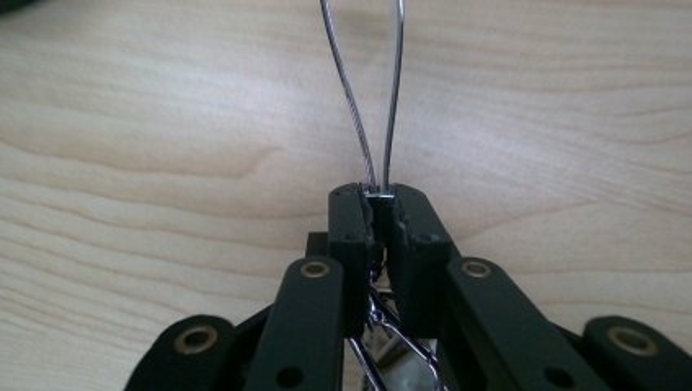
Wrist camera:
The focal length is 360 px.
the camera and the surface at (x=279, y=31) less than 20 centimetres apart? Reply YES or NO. YES
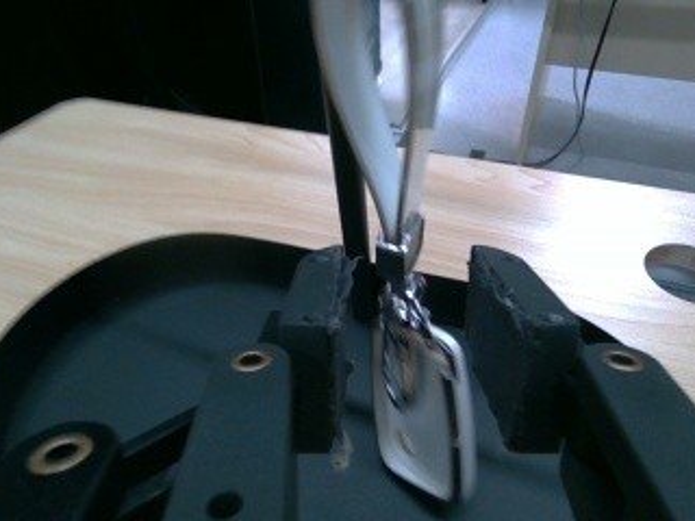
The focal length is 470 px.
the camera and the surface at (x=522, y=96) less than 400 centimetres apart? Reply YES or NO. YES
